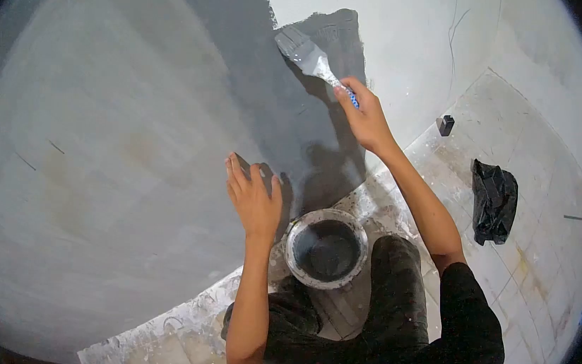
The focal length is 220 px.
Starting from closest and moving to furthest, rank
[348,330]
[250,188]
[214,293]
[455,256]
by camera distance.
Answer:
[455,256] < [250,188] < [348,330] < [214,293]

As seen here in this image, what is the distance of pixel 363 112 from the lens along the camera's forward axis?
0.319m

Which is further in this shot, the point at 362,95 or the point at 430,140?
the point at 430,140

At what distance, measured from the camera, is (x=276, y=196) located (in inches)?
17.49

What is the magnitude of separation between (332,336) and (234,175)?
2.446ft

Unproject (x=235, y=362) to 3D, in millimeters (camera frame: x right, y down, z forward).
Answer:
(-94, 320, 275)

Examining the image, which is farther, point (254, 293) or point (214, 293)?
point (214, 293)

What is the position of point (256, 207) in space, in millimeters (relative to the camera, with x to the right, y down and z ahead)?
(-67, 50, 416)

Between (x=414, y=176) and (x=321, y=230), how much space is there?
0.684 m

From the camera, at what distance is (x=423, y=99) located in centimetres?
95.7

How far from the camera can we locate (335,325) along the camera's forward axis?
2.373 feet

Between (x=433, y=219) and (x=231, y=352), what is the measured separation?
0.425 metres

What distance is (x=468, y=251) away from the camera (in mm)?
667

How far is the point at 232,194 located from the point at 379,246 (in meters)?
0.498

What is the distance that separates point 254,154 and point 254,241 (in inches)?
8.18

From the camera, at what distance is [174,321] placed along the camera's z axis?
838mm

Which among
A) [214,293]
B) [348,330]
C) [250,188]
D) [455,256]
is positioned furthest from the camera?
[214,293]

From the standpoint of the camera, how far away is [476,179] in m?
0.758

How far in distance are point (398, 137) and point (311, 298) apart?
0.854 meters

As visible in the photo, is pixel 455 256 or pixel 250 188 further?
pixel 250 188

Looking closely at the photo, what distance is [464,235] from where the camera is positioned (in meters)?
0.719

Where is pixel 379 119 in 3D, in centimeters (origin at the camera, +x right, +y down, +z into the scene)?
(14.3, -10.0, 32.2)

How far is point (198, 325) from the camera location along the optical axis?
82.3 centimetres
